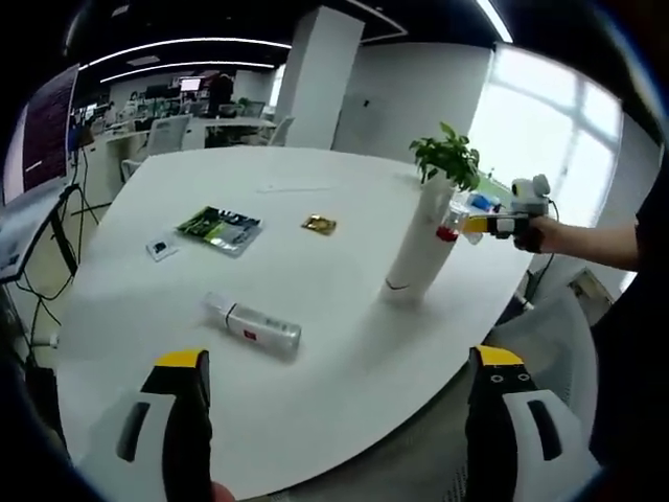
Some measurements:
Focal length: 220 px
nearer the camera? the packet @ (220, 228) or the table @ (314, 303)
the table
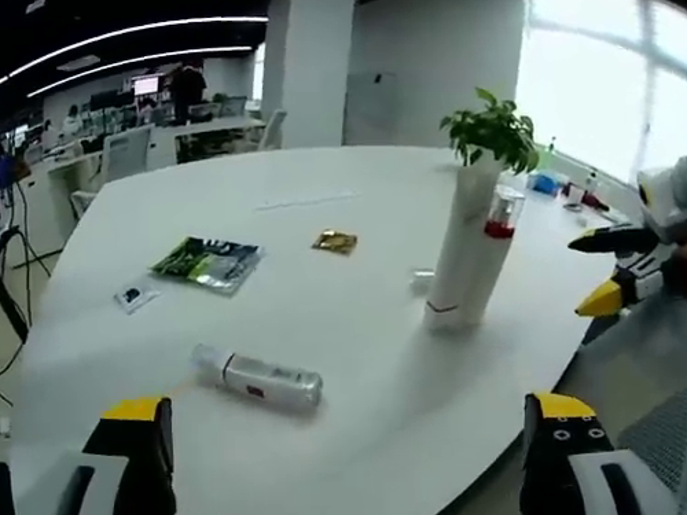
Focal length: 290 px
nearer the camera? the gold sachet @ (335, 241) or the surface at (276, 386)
the surface at (276, 386)
